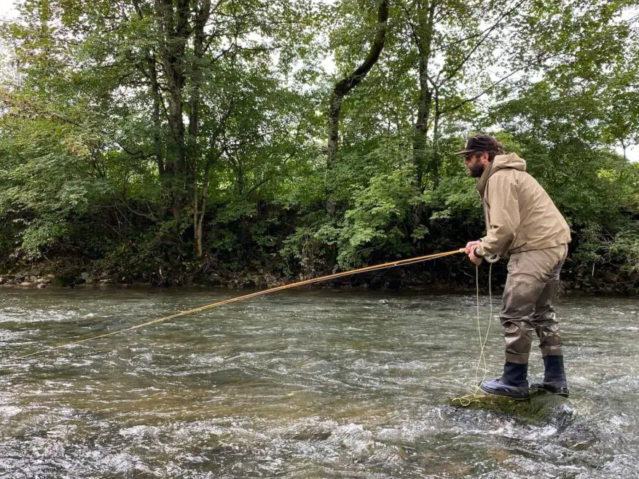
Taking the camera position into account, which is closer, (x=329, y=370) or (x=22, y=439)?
(x=22, y=439)

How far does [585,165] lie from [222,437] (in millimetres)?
12312

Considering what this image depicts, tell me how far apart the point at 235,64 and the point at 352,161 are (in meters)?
4.99

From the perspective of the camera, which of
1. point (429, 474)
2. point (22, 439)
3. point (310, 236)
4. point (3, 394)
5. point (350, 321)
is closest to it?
point (429, 474)

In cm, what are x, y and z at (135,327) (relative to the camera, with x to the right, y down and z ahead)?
(-295, 143, 735)

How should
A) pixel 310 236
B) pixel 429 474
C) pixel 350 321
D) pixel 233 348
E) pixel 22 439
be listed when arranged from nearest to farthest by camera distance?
pixel 429 474 → pixel 22 439 → pixel 233 348 → pixel 350 321 → pixel 310 236

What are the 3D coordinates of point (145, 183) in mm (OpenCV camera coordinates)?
(-5291, -1717, 13941)

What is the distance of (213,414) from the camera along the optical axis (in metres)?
3.59

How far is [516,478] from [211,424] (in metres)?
2.12

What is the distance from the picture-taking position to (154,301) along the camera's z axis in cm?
1053

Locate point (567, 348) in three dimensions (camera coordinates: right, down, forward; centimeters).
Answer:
(324, 142, 572)

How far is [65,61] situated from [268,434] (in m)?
13.6

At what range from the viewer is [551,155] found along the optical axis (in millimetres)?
12000

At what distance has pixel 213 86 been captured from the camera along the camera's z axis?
1290 cm

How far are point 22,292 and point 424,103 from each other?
12.2m

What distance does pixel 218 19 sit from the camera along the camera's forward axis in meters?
14.6

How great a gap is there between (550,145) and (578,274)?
12.6 feet

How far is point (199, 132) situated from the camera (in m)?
14.2

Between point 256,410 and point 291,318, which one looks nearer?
point 256,410

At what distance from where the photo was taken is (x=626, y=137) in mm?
12571

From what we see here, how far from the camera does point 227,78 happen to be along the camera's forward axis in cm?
1363

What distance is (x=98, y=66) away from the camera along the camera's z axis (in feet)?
41.1

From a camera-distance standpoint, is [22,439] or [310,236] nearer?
[22,439]
